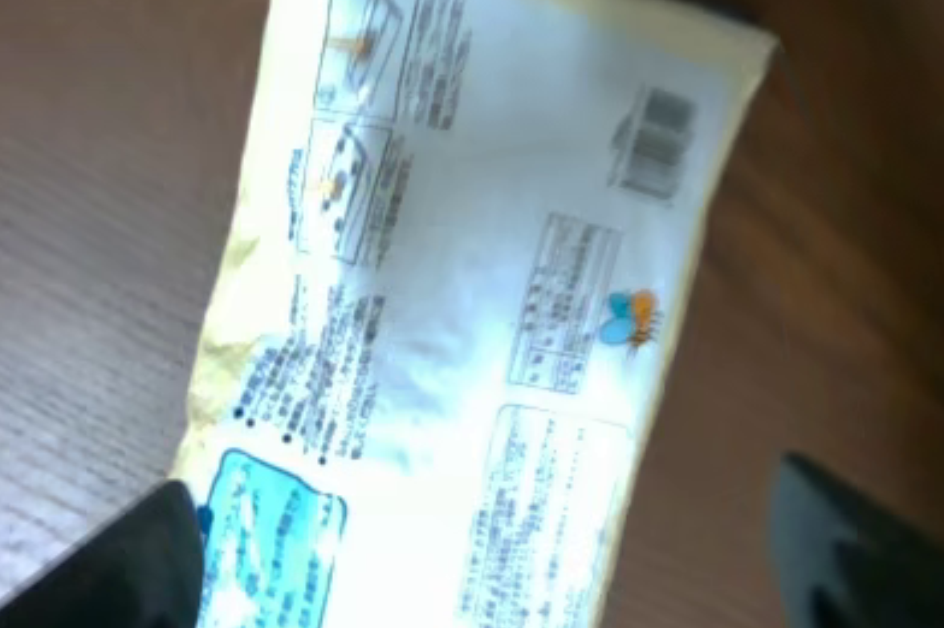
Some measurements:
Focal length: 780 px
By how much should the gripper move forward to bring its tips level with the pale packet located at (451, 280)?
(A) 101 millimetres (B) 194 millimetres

A

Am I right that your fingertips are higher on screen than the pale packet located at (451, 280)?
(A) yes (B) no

B

